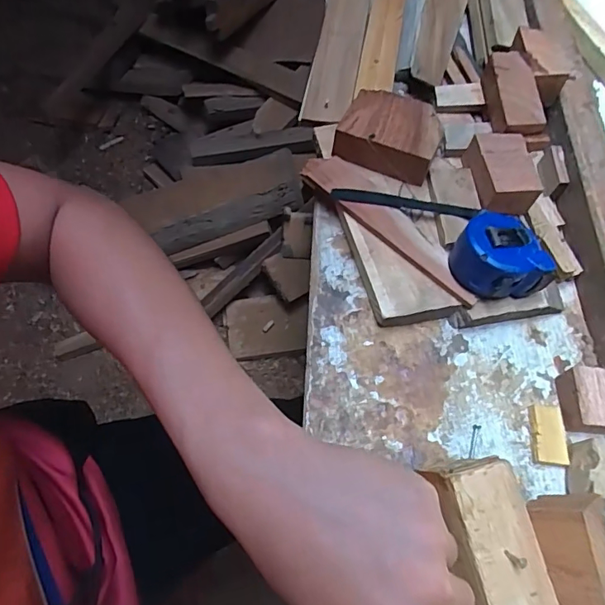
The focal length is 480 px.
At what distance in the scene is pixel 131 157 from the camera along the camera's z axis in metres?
1.427

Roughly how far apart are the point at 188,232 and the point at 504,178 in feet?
2.959

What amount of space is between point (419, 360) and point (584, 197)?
208 millimetres

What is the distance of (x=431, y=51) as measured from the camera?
0.527 metres

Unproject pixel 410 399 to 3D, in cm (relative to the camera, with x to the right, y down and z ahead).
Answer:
(8.4, 7.6, 38.1)

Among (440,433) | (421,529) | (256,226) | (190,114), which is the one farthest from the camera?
(190,114)

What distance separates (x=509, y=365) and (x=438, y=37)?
0.379m

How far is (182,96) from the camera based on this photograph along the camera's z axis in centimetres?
137.2

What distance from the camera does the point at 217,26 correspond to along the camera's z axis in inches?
49.68

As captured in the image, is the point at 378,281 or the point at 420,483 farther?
the point at 378,281

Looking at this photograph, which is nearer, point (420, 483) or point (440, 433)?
point (420, 483)

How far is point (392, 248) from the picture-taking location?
0.416 metres

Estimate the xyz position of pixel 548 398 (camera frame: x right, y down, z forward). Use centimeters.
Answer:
(19.1, 7.5, 38.5)

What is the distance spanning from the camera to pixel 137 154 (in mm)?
1427

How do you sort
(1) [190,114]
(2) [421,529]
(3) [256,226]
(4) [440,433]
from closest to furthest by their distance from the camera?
(2) [421,529] < (4) [440,433] < (3) [256,226] < (1) [190,114]

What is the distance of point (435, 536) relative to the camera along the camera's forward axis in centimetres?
22.0

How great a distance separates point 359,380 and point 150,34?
1450 millimetres

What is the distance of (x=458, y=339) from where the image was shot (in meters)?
0.405

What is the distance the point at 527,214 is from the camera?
0.441 m

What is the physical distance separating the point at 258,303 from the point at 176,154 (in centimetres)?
51.7

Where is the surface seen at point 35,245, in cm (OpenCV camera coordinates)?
(-17.2, -3.7, 30.2)

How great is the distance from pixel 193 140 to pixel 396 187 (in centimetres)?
99.9
